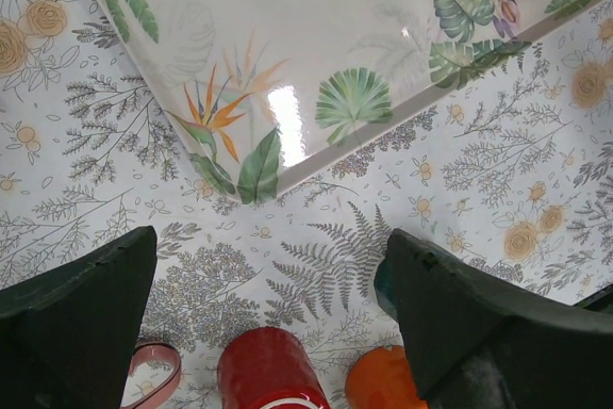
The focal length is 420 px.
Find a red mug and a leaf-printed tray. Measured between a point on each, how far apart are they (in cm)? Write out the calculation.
Red mug: at (274, 396), depth ≈ 30.9 cm
Leaf-printed tray: at (285, 41), depth ≈ 33.7 cm
Offset in the image plane ≈ 27.6 cm
Depth offset = 33.7 - 30.9 = 2.8 cm
Distance = √(offset in the image plane² + depth offset²) = √(27.6² + 2.8²) = 27.7 cm
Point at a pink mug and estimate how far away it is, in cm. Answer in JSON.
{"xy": [150, 352], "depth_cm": 35.4}
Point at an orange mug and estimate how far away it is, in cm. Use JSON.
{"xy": [384, 402], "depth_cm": 36.8}
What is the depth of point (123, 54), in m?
0.319
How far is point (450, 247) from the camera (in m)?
0.418
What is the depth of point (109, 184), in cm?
33.5
